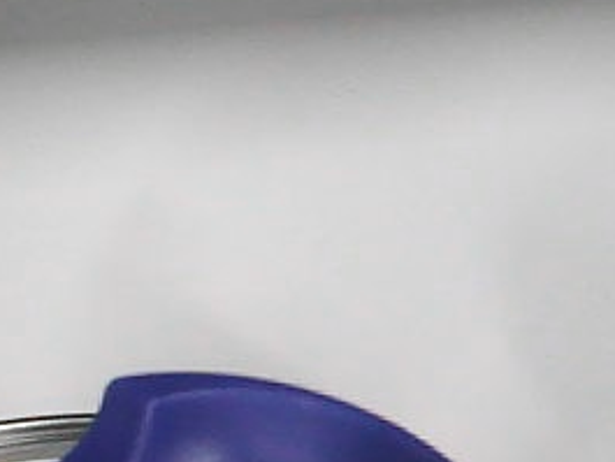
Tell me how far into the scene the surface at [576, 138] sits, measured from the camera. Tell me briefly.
Depth: 38.5 centimetres.
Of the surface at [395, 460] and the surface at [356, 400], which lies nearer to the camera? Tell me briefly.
The surface at [395, 460].
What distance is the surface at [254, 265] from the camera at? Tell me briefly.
Close to 34.2 centimetres.
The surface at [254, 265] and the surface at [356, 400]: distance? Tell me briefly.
I'd say 7.0 centimetres.
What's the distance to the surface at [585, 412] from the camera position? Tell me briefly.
Close to 44.1 centimetres.
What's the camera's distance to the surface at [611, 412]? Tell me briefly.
Around 44.9 centimetres.
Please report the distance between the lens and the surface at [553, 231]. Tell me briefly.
39.6 centimetres or so.
